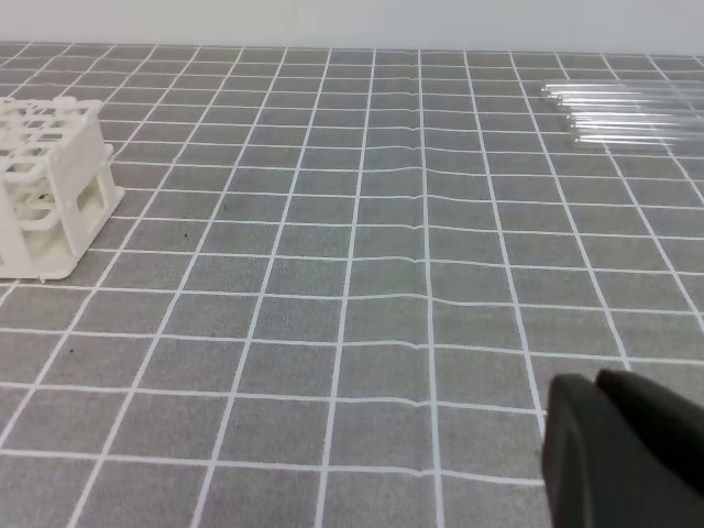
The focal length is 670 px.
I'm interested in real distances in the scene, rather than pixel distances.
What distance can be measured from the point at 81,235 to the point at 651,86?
0.513m

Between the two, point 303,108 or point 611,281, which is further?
point 303,108

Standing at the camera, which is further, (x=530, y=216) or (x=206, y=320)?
(x=530, y=216)

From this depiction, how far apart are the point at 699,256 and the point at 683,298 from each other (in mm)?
47

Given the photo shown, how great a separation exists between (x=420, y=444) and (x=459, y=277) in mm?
125

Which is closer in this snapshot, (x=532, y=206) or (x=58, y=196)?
(x=58, y=196)

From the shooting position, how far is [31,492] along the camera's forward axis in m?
0.269

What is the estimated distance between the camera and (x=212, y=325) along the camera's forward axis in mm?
349

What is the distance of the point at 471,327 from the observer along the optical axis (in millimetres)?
346

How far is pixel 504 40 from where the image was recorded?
27.43 inches

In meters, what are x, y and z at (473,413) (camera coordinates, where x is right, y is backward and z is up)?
(0.059, -0.299, -0.058)

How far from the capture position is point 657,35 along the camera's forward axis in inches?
26.86

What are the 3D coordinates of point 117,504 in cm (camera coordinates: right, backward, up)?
(-8.7, -26.3, -8.7)

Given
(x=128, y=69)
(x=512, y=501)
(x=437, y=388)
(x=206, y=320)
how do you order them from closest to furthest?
1. (x=512, y=501)
2. (x=437, y=388)
3. (x=206, y=320)
4. (x=128, y=69)

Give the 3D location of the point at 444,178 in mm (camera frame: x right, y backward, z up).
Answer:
(74, -476, 74)

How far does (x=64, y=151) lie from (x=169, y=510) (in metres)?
0.213

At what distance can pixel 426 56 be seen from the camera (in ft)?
2.256

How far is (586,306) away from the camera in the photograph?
0.359 meters

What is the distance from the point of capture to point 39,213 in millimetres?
374

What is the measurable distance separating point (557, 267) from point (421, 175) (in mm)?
133

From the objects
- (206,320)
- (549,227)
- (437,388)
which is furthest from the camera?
(549,227)

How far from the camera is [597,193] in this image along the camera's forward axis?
1.505 feet

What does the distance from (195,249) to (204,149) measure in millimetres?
139
